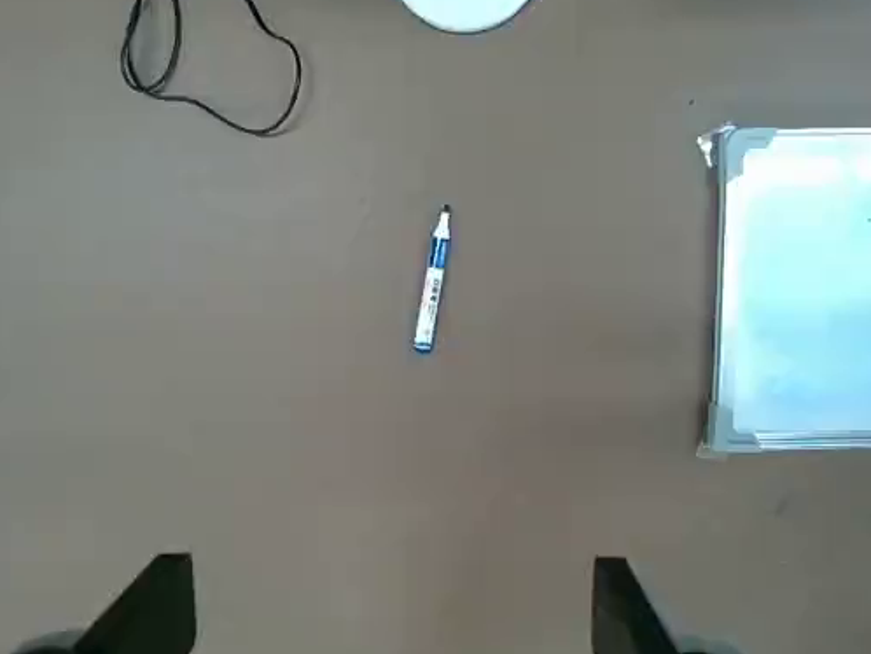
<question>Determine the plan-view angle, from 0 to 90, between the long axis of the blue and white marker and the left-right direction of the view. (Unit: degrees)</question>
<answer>81 deg.</answer>
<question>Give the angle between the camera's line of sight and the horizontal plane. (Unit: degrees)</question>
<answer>84 deg.</answer>
